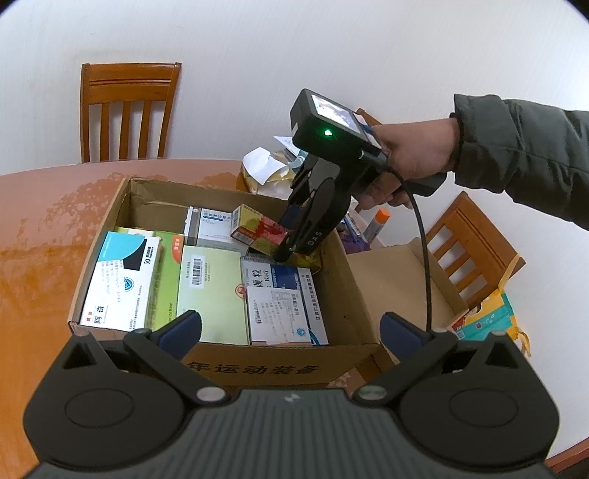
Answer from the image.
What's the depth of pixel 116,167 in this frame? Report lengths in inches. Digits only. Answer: 17.5
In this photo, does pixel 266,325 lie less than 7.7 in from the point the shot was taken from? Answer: No.
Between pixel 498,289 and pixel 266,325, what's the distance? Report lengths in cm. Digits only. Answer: 82.1
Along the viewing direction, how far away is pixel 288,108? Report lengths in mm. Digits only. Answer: 1136
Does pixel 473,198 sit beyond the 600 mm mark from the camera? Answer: Yes.
